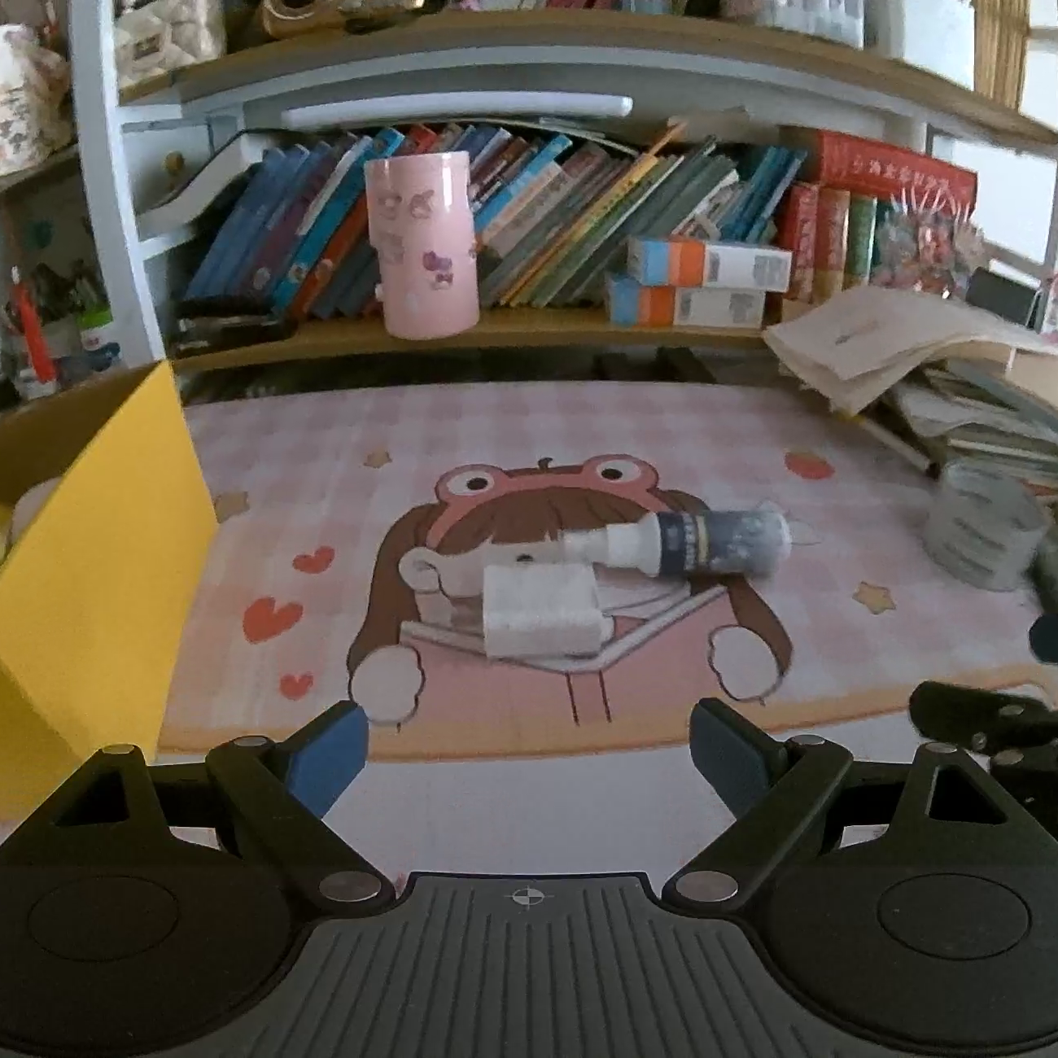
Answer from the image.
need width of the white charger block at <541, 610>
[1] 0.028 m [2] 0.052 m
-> 2
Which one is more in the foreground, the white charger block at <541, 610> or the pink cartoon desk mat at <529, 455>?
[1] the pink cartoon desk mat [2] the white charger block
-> 2
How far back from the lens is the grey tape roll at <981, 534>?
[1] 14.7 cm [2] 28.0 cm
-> 2
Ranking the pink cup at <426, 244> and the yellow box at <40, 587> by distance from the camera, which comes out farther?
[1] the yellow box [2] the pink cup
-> 2
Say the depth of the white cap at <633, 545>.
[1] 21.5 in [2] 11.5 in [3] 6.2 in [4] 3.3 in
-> 2
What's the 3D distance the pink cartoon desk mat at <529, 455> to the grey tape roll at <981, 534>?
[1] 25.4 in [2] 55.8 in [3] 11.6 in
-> 3
